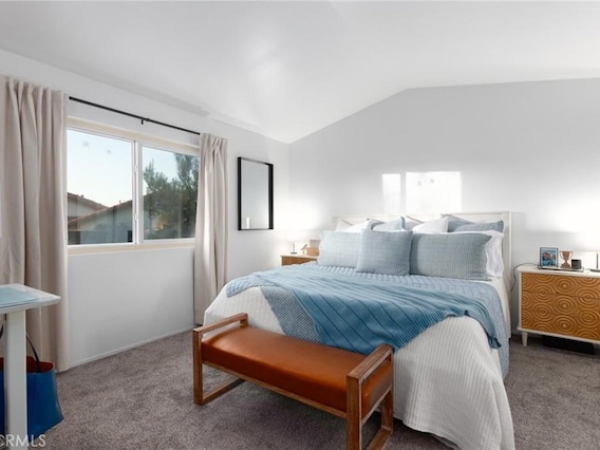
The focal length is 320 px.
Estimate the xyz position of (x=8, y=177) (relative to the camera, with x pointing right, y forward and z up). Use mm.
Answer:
(-1938, 2146, 313)

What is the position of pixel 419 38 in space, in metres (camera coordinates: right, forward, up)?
(0.97, 2.65, 1.52)

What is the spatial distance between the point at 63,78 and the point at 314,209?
9.96 ft

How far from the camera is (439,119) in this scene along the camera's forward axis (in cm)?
365

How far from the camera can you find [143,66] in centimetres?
260

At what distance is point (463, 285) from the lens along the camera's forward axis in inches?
89.8

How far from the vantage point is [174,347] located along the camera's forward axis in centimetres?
294

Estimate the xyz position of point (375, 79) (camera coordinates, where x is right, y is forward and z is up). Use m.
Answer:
(0.80, 3.46, 1.55)

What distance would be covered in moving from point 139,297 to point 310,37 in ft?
8.93

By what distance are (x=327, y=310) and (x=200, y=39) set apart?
218cm

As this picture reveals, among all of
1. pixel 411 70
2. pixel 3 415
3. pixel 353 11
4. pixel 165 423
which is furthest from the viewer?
pixel 411 70

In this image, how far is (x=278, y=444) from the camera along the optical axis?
5.36ft

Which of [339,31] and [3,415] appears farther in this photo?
[339,31]

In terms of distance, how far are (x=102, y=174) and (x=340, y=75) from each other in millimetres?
2447

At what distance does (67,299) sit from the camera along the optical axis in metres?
2.40

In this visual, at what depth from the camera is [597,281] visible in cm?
261

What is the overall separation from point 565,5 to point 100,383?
4.01 metres

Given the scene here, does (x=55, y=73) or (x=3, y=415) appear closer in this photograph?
(x=3, y=415)

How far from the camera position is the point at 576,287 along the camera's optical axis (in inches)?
105

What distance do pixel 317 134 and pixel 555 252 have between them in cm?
301

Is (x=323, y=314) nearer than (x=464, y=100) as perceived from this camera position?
Yes

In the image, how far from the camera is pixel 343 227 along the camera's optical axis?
13.4 ft

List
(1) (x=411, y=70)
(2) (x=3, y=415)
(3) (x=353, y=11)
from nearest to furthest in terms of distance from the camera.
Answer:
(2) (x=3, y=415) → (3) (x=353, y=11) → (1) (x=411, y=70)
